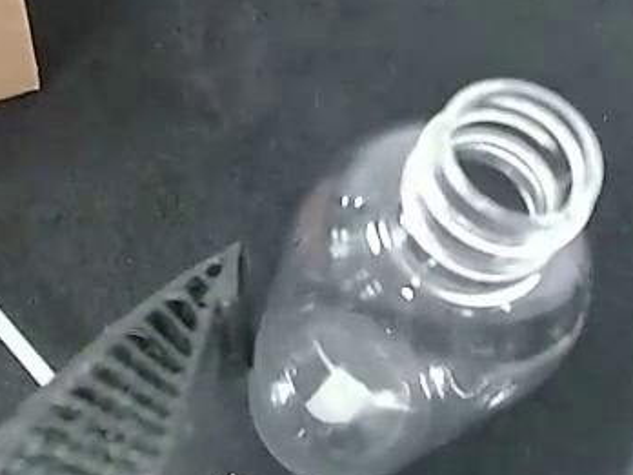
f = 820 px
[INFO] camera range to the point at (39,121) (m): 0.193
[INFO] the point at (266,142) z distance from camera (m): 0.200
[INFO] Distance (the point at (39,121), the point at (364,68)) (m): 0.082
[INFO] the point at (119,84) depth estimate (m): 0.200
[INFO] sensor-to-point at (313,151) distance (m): 0.201
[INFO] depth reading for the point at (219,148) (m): 0.198
